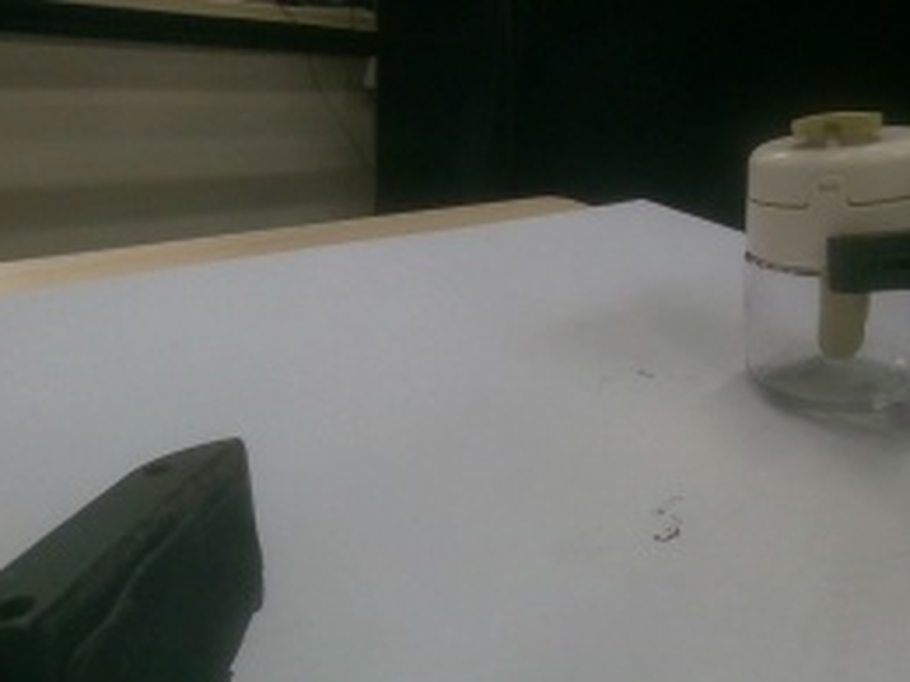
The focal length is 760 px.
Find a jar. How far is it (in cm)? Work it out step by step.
Location: (845, 180)
Opposite edges: (841, 113), (841, 407)
Size in pixels = 407 − 113 = 294 px
True size ≈ 12.8 cm
Depth = focal length × true size ÷ size in pixels = 760 × 12.8 ÷ 294 = 33.1 cm
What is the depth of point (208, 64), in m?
1.48
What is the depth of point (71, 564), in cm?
6.2
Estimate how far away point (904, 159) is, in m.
0.30
